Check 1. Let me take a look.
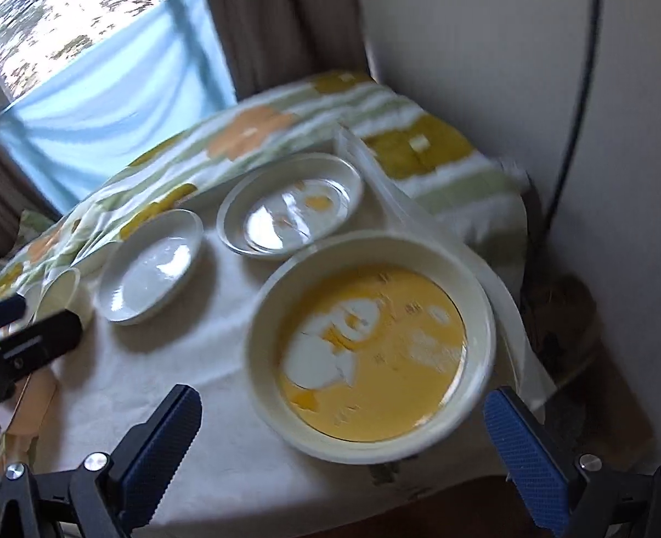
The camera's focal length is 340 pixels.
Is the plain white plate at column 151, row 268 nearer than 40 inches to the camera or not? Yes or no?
Yes
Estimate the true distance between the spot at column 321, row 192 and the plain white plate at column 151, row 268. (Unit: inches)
10.2 inches
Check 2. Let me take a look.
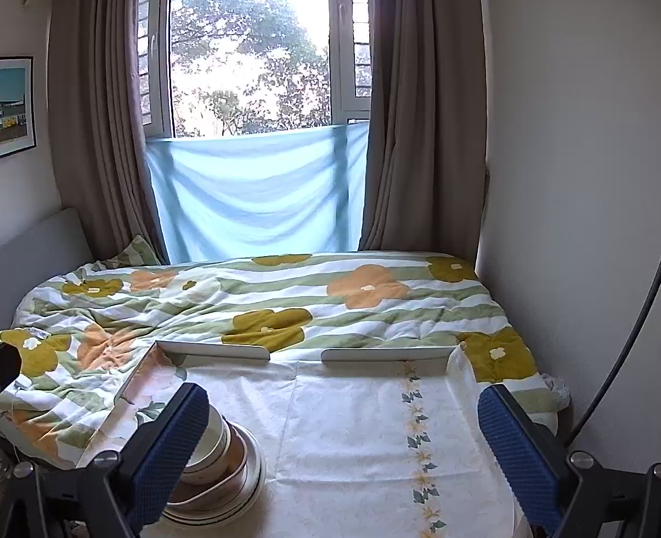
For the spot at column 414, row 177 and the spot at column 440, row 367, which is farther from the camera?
The spot at column 414, row 177
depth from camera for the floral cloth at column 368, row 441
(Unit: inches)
18.5 inches
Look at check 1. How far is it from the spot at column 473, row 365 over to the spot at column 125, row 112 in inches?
64.9 inches
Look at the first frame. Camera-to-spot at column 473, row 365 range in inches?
8.9 inches
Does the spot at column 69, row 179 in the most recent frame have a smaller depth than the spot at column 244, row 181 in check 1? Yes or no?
No
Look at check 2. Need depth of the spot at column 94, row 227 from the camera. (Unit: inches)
62.0 inches
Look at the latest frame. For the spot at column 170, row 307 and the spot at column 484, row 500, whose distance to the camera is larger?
The spot at column 170, row 307
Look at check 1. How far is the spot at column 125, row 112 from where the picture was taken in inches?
48.0 inches
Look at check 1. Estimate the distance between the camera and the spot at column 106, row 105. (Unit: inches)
45.4 inches
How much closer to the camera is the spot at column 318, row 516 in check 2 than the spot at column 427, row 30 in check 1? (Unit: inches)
17.4 inches
